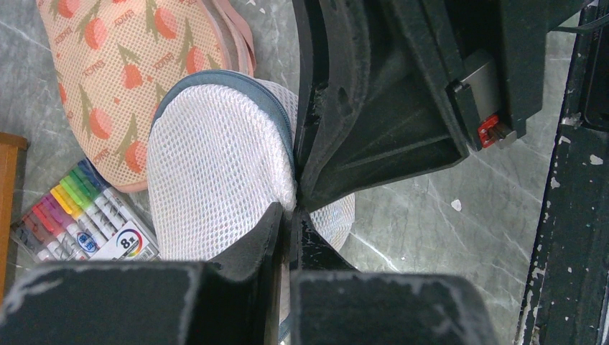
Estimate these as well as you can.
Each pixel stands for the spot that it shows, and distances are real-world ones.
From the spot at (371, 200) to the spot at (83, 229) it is 27.6 centimetres.
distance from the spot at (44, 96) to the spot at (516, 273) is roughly 50.1 centimetres
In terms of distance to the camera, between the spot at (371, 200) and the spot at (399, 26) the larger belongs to the spot at (371, 200).
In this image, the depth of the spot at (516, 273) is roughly 27.2 centimetres.
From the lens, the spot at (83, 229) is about 29.5 centimetres away.
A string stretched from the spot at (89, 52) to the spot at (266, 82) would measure 23.1 centimetres.
